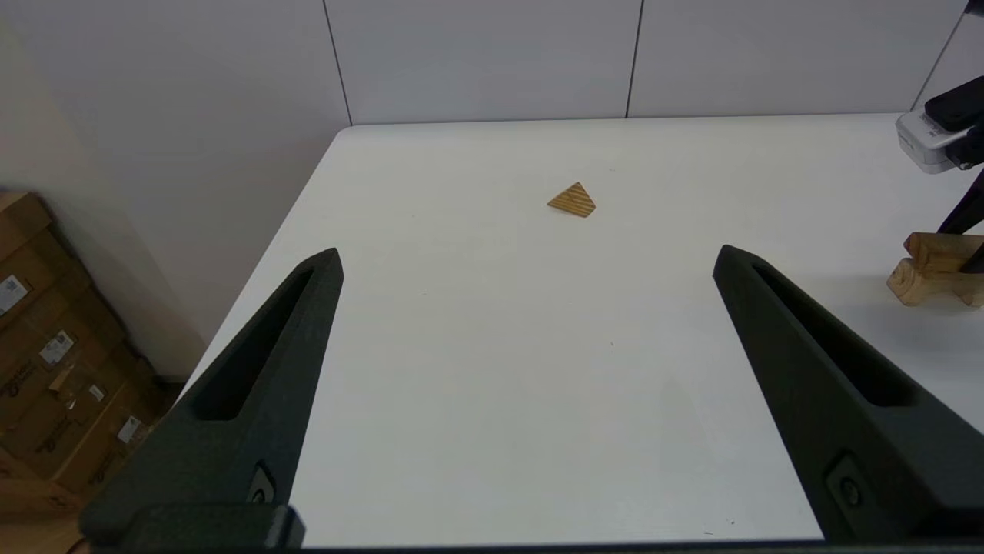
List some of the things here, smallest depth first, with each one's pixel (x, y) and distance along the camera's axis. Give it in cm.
brown cardboard box: [22, 215], 85.7 cm
brown cardboard box: [35, 265], 88.5 cm
brown cardboard box: [44, 313], 90.4 cm
brown cardboard box: [56, 422], 94.4 cm
brown cardboard box: [85, 335], 100.5 cm
brown cardboard box: [125, 421], 112.9 cm

